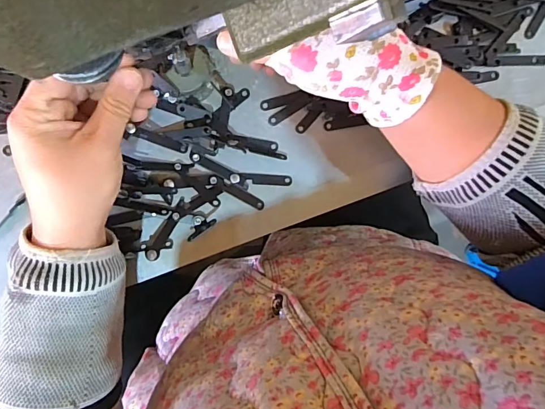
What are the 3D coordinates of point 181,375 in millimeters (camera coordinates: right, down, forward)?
(-68, 126, 307)

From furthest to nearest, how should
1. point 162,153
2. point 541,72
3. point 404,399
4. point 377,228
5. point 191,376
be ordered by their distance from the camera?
1. point 377,228
2. point 541,72
3. point 162,153
4. point 191,376
5. point 404,399

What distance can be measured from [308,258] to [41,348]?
20.9 centimetres

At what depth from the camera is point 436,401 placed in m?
0.21

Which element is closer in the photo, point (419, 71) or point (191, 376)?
point (419, 71)

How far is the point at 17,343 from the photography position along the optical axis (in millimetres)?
254

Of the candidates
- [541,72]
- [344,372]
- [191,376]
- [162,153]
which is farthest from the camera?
[541,72]

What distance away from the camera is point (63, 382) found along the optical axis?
263 mm

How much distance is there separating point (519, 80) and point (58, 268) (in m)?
0.39

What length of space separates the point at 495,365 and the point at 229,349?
168 mm

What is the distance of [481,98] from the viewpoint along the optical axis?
0.28 meters

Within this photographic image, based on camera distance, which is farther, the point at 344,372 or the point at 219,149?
the point at 219,149

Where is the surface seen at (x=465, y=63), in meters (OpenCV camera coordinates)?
(0.160, -0.118, 0.362)

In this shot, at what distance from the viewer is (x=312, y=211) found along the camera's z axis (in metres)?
0.37

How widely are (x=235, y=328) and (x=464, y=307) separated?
0.16m

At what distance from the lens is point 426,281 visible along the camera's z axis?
0.943 ft

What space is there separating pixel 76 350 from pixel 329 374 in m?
0.16

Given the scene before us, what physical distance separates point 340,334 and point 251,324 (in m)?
0.08

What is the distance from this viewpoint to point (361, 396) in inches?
9.28

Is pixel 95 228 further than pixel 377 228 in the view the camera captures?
No

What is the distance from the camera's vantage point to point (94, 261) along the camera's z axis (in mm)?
261

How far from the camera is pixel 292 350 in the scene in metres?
0.27

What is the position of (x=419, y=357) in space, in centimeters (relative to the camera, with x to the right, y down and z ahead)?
(7.8, 8.2, 23.5)
